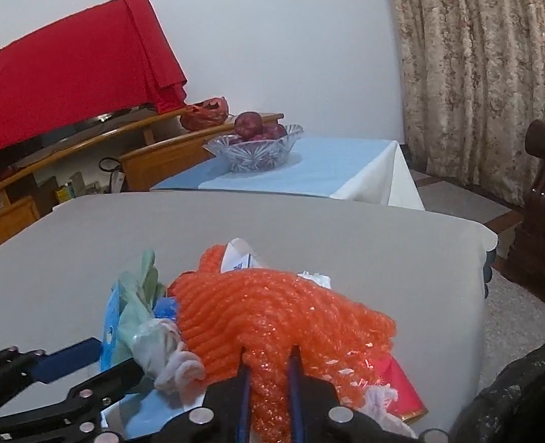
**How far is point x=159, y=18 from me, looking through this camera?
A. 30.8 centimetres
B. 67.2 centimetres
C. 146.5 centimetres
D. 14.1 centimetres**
C.

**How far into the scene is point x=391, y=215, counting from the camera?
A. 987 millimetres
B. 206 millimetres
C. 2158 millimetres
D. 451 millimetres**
D.

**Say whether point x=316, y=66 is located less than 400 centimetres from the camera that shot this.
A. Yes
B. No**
A.

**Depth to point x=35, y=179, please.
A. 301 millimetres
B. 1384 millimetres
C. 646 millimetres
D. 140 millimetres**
B.

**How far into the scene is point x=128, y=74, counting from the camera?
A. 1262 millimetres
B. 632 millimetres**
A.

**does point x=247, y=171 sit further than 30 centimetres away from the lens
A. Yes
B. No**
A.

